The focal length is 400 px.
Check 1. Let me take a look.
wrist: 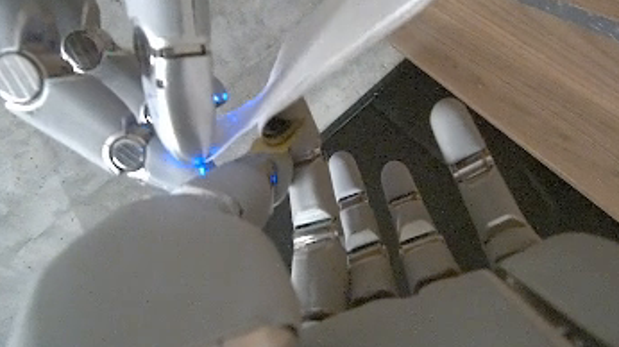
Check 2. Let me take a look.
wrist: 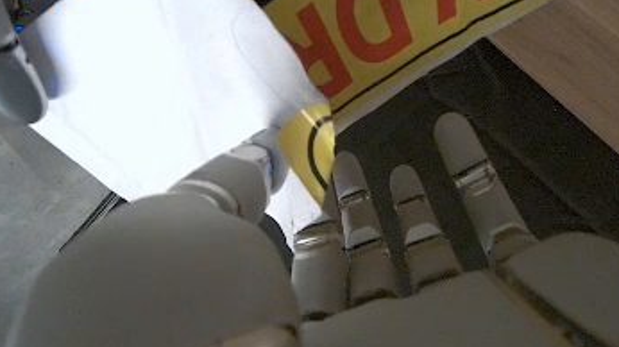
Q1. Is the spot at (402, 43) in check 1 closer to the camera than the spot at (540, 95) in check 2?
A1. No.

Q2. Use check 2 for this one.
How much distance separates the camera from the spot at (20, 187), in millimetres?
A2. 883 mm.

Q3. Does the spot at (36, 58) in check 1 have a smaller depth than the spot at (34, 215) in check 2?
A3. Yes.

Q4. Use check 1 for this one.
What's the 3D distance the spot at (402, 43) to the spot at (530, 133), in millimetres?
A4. 348 mm.

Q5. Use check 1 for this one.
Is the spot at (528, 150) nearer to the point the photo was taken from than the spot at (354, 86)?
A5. Yes.

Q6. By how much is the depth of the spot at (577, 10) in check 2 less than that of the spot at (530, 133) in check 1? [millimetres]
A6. 178 mm.

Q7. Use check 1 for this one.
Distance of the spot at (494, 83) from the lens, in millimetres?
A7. 584 mm.

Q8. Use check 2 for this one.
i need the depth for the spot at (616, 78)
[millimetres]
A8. 402 mm.

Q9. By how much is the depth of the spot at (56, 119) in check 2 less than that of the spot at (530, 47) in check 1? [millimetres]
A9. 300 mm.

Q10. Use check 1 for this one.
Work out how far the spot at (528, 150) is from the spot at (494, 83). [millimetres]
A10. 112 mm.

